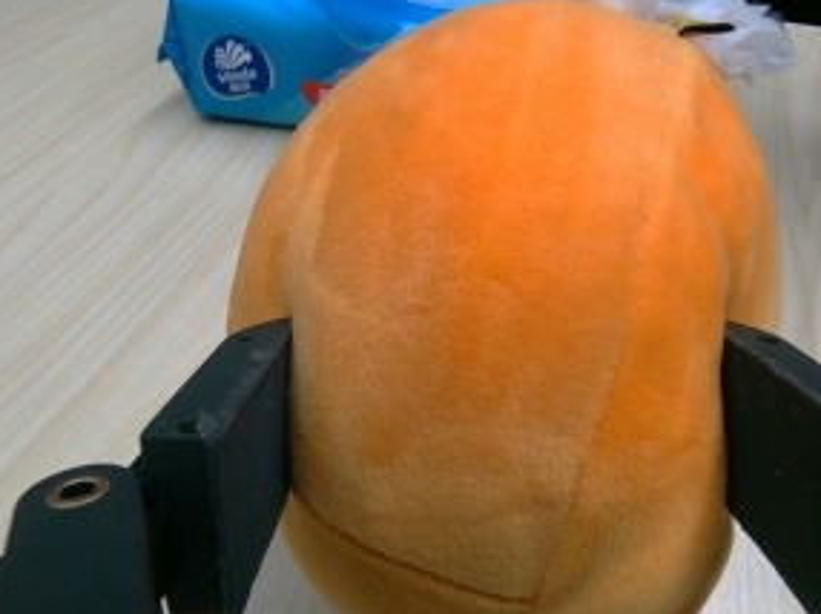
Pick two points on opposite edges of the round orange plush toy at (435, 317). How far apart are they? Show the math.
True size ~ 7.3 cm
Endpoints: (236, 278), (715, 372)
Apparent size = sqrt((715 - 236)**2 + (372 - 278)**2) = 488 px
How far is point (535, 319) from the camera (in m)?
0.072
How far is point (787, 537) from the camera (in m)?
0.075
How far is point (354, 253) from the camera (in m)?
0.081
